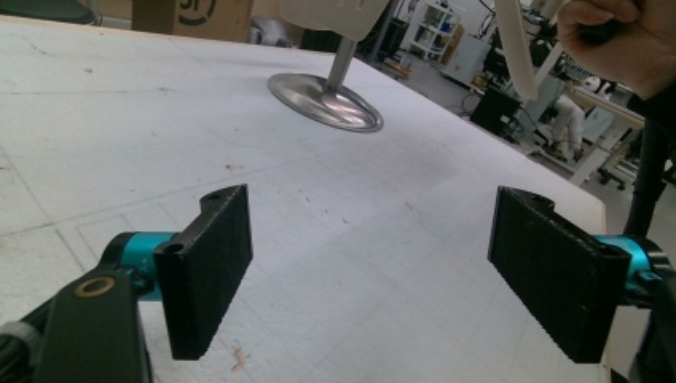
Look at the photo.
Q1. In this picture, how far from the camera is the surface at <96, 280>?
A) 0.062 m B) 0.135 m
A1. A

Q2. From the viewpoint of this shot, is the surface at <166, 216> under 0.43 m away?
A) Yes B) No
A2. A

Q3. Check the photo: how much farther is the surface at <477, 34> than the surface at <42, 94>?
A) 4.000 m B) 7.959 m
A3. A

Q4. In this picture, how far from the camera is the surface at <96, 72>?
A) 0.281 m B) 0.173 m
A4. A

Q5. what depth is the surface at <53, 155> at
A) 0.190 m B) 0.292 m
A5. A

